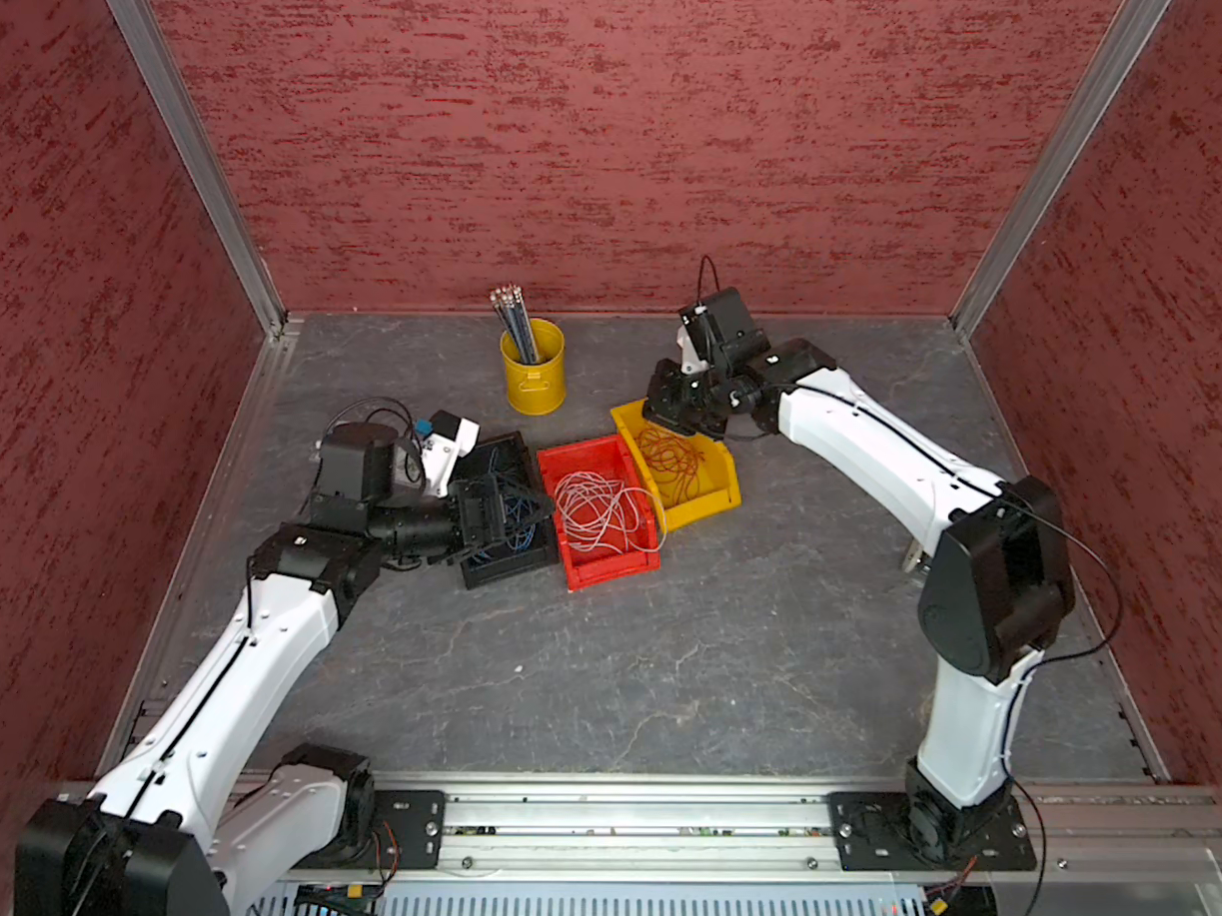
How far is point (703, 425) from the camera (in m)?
0.787
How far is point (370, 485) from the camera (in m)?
0.633
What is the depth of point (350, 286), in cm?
122.3
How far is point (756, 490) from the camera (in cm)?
102.1
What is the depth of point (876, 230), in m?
1.138
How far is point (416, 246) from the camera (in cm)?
116.5
